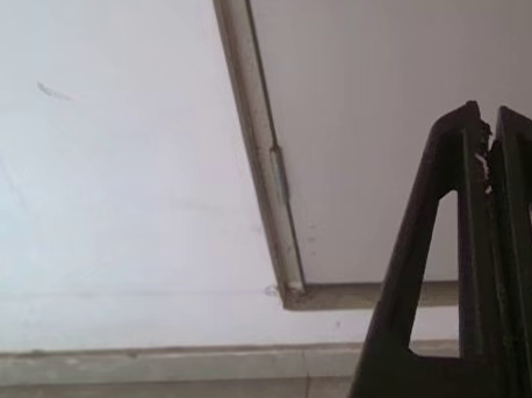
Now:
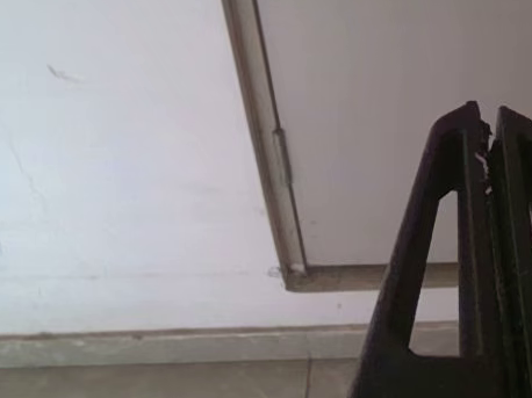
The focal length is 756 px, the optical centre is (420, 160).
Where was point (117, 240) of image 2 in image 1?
[111, 258]
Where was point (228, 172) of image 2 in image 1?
[224, 190]
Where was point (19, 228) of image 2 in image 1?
[10, 245]
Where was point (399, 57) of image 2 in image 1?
[399, 74]
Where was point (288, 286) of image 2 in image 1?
[286, 304]
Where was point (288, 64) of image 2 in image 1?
[285, 81]
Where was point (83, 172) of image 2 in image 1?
[75, 190]
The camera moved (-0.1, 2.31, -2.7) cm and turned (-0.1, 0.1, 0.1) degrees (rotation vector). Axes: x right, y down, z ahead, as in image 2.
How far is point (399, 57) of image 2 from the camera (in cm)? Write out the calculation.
In image 1: (399, 74)
Lens distortion: small
With the camera's turn undone = (399, 74) rotated by (0.1, -0.1, -0.1) degrees = (398, 73)
Disparity in y = 73 - 57 = 16 px
Pixels from centre = 73 - 160 = -87 px
Depth = (focal length * move down - pixels from centre * move ahead) / disparity = (756 * 2.31 - (-87) * (-2.7)) / 16 = (1746.36 - 234.9) / 16 = 1511.46 / 16 = 94.5 cm
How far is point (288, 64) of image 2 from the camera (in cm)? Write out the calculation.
In image 1: (285, 81)
Lens distortion: small
With the camera's turn undone = (285, 81) rotated by (0.1, -0.1, -0.1) degrees = (283, 80)
Disparity in y = 80 - 64 = 16 px
Pixels from centre = 80 - 160 = -80 px
Depth = (focal length * move down - pixels from centre * move ahead) / disparity = (756 * 2.31 - (-80) * (-2.7)) / 16 = (1746.36 - 216) / 16 = 1530.36 / 16 = 95.6 cm
